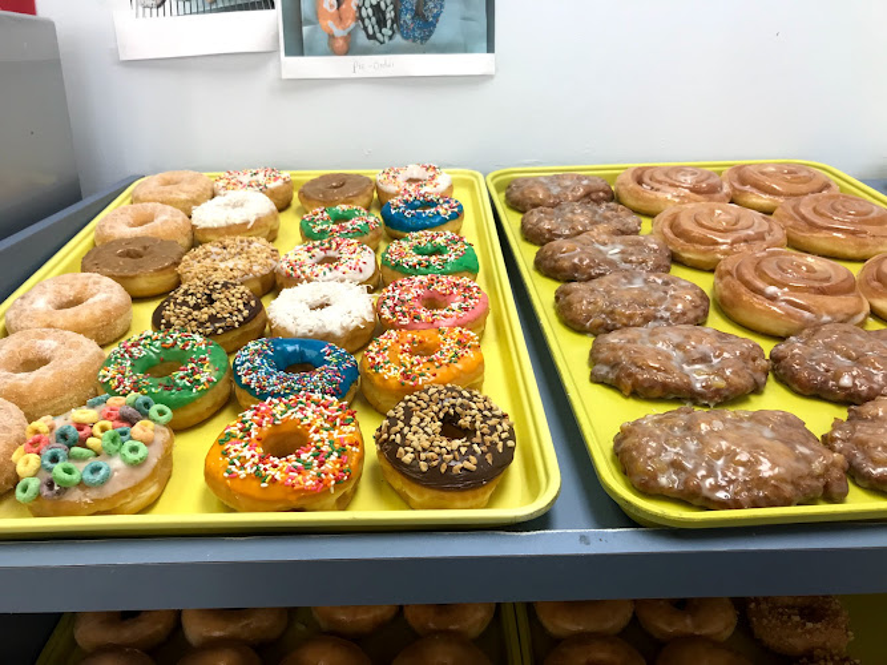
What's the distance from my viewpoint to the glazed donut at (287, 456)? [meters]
Depth: 0.51 metres.

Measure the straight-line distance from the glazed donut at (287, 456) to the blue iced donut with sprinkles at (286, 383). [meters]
The distance is about 0.07 metres.

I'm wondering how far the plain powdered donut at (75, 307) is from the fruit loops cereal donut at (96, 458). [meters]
I'd say 0.18 metres.

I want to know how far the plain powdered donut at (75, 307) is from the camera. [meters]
Somewhere near 0.64 metres.

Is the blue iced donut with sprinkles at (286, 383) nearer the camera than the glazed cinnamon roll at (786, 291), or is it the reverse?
The blue iced donut with sprinkles is closest.

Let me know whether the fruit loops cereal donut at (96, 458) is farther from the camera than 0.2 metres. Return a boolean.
True

